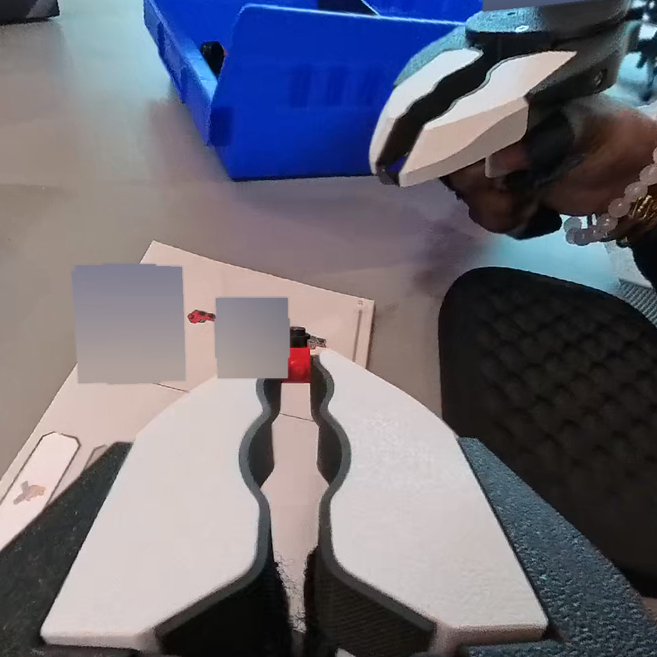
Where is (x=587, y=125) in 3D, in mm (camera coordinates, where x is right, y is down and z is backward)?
(123, -95, -270)

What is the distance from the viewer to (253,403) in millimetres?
103

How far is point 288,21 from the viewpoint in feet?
0.962

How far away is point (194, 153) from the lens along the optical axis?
1.232 feet

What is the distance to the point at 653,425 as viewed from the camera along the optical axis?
0.242m

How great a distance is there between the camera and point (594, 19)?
9.76 inches

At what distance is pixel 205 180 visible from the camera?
353 mm

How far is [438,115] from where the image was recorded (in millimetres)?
247

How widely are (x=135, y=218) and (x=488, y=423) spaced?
0.227 metres

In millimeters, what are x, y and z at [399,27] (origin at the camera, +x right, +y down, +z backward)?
(39, -170, -322)

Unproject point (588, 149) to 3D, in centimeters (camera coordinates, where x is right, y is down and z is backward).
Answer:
(13.0, -8.8, -28.3)

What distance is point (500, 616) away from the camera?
0.063 m

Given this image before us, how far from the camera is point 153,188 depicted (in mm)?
333
